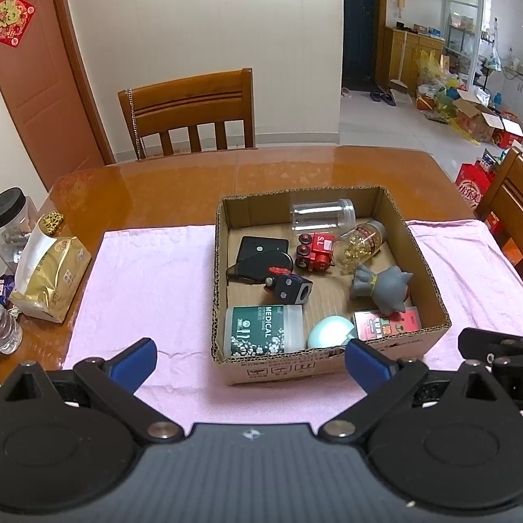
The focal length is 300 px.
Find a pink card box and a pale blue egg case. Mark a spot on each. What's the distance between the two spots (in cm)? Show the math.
Pink card box: at (388, 324), depth ≈ 33.0 cm
Pale blue egg case: at (329, 332), depth ≈ 31.8 cm
Offset across the image ≈ 7.8 cm
Depth offset = 33.0 - 31.8 = 1.2 cm
Total distance = √(offset across the image² + depth offset²) = √(7.8² + 1.2²) = 7.9 cm
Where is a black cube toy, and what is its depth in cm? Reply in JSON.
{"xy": [289, 288], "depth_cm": 32.4}
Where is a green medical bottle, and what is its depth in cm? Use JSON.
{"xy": [263, 330], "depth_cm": 30.6}
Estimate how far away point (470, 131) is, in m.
2.153
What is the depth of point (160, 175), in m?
0.601
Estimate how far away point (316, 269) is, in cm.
40.1
